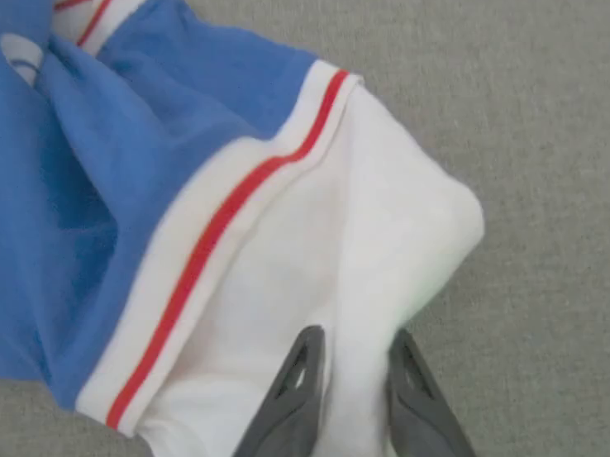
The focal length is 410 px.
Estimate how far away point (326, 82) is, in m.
0.138
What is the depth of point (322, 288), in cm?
12.0
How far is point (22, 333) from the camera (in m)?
0.118
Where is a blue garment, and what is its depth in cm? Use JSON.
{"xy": [5, 180], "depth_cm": 11.1}
